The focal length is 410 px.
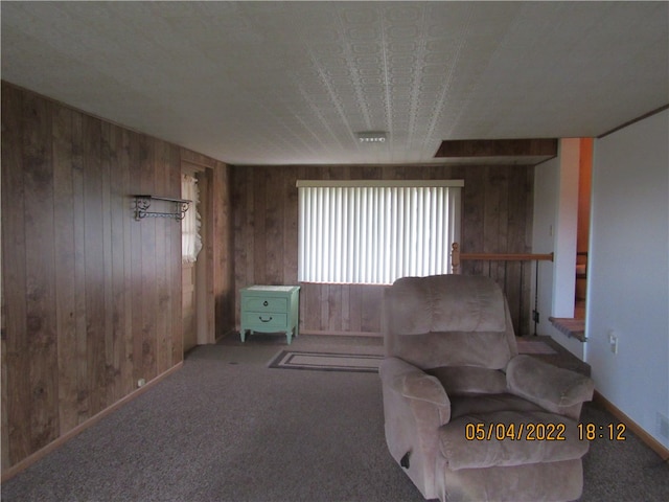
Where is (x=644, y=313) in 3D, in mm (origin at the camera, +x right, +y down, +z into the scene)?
(2007, 403, 2635)

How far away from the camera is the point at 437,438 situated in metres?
1.90

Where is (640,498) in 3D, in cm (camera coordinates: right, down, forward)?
(156, 126, 207)

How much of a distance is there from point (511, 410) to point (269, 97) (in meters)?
2.17

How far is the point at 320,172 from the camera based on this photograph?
5238 millimetres

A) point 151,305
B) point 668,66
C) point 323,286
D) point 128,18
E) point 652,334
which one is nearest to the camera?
point 128,18

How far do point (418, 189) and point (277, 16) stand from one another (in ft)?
12.6

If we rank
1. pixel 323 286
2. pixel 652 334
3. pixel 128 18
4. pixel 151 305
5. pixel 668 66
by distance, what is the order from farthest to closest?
1. pixel 323 286
2. pixel 151 305
3. pixel 652 334
4. pixel 668 66
5. pixel 128 18

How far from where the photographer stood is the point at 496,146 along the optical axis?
4.28m

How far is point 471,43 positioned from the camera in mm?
1673

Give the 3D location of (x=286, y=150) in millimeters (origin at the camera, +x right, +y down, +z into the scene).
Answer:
(-477, -1012, 4082)

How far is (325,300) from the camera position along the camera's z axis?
5.34m

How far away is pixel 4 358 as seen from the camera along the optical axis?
7.07 ft

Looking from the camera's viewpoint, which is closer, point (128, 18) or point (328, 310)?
point (128, 18)

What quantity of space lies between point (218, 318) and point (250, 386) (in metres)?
1.64

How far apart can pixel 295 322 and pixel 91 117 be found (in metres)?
3.23

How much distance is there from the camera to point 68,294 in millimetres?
2594

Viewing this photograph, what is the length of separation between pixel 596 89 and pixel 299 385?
3021 mm

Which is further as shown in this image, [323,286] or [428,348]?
[323,286]

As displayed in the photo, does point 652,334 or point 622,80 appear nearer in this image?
point 622,80

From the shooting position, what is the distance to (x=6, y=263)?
7.07 ft

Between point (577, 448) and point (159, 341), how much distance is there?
10.5 ft

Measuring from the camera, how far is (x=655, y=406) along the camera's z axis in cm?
252
